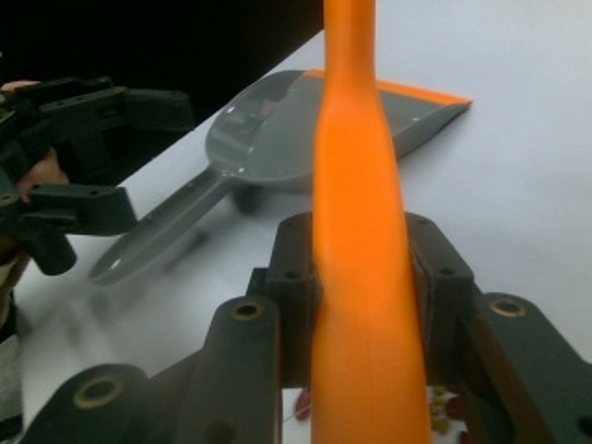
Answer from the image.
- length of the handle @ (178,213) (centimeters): 10
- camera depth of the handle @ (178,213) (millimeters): 255
